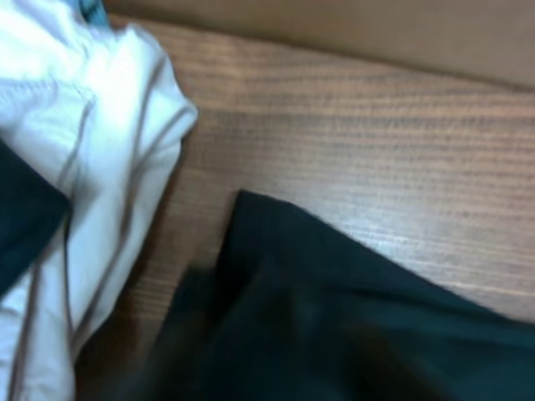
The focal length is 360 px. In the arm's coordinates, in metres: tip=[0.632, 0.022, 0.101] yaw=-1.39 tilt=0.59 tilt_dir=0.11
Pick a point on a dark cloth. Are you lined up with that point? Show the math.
Dark cloth: pixel (311, 322)
Spot straight below the gripper: (267, 290)
Gap right in the image ≈ 0.023 m
Gap up in the image ≈ -0.016 m
Image right, in the arm's axes = (cos(yaw), sin(yaw)) = (cos(-1.39), sin(-1.39)) = (0.180, -0.984)
Image up, in the arm's axes = (-sin(yaw), cos(yaw)) = (0.984, 0.180)
Move = gap right × image right + gap up × image up = 0.023 × (0.180, -0.984) + (-0.016) × (0.984, 0.180) = (-0.012, -0.026) m
New position = tip + move = (0.632, 0.022) + (-0.012, -0.026) = (0.620, -0.004) m
Length of the move = √((-0.012)² + (-0.026)²) = 0.029 m
Lined up (within 0.02 m)? 0.029 ≥ 0.02, so no
